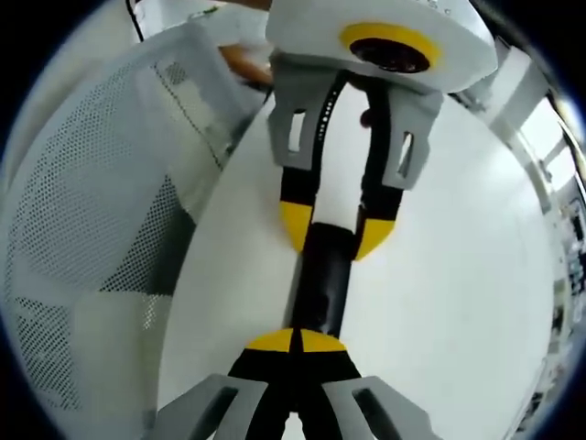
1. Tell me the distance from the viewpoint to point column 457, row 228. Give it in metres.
about 0.182 m
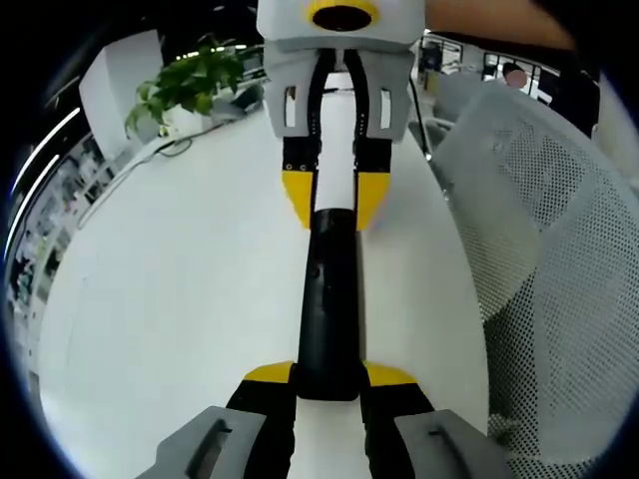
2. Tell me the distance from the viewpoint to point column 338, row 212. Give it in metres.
about 0.179 m
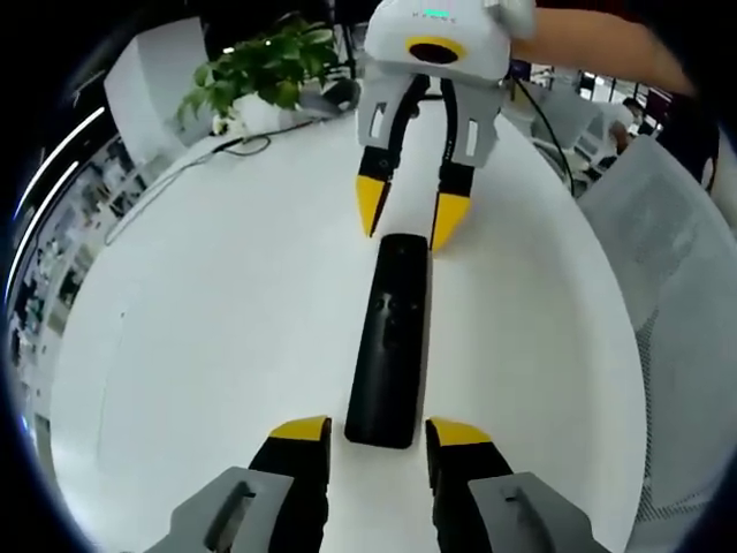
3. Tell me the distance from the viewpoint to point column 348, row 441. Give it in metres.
about 0.129 m
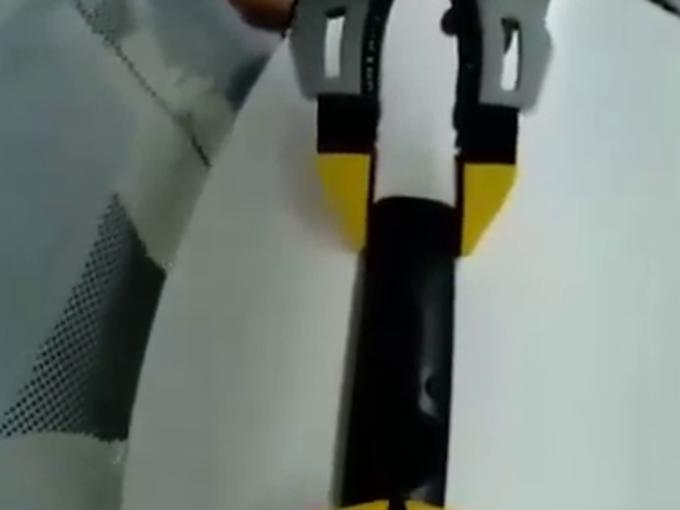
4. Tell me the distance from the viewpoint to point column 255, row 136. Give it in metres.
about 0.215 m
